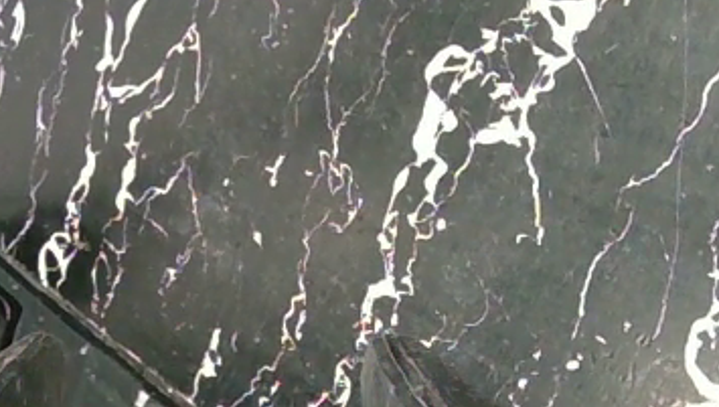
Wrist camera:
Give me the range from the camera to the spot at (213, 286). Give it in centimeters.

44.3 centimeters

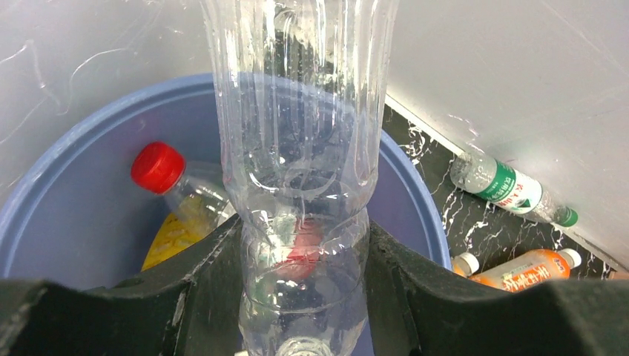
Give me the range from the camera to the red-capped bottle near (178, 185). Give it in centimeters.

21.3 centimeters

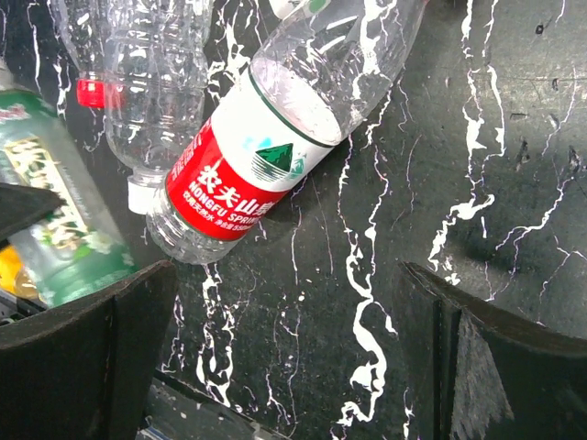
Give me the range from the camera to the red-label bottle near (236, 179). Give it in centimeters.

21.3 centimeters

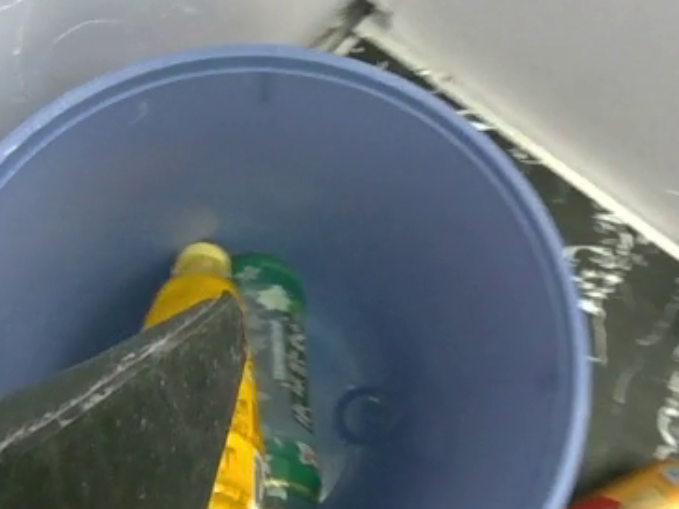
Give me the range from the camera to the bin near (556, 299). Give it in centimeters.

35.2 centimeters

